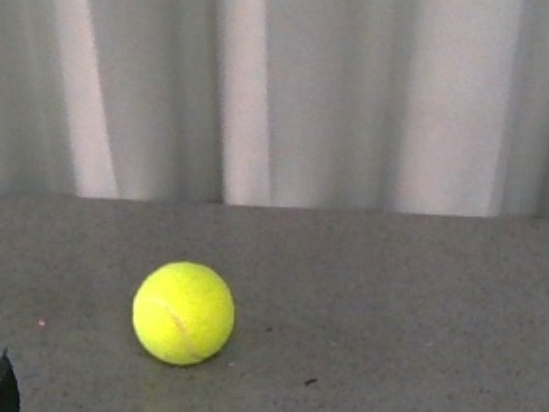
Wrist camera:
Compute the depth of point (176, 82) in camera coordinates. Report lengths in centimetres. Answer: 68.3cm.
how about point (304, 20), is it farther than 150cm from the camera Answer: Nope.
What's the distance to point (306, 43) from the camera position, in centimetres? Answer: 63.7cm.
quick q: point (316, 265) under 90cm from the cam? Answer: Yep.
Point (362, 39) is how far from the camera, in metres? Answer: 0.650m.
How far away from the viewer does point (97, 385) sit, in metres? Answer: 0.503m.
